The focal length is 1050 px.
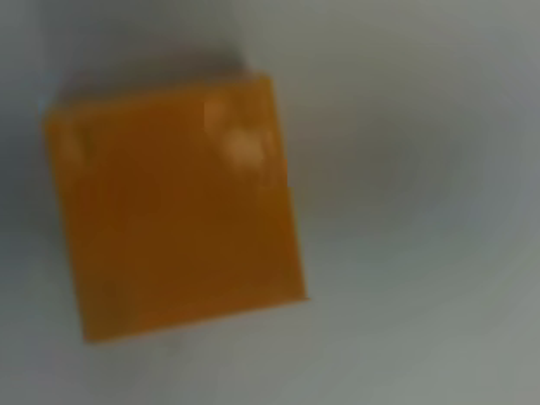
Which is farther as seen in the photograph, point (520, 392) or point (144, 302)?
point (520, 392)

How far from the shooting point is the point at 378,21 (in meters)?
0.219

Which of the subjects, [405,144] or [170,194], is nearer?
[170,194]

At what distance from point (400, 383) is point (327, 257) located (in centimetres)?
3.3

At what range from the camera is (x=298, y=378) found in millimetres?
231

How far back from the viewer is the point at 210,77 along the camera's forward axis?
217mm

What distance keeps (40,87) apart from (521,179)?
0.103 m

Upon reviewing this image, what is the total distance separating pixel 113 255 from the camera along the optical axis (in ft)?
0.611

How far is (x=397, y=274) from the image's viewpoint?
229mm

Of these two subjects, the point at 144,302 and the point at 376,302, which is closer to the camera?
the point at 144,302

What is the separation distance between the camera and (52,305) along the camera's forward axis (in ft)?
0.729

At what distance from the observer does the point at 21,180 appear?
0.712 feet

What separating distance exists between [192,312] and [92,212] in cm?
2.5

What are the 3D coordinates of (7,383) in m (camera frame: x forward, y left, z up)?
(0.224, 0.056, -0.039)

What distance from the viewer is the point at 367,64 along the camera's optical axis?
0.220 metres

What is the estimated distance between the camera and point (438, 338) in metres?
0.232

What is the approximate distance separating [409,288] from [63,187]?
83 mm

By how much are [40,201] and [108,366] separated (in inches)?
1.51

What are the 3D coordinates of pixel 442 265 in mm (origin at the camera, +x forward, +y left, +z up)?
(229, -37, -14)

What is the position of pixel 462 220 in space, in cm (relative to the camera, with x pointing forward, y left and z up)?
(22.8, -4.2, -0.4)

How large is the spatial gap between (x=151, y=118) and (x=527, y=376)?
10.8 cm
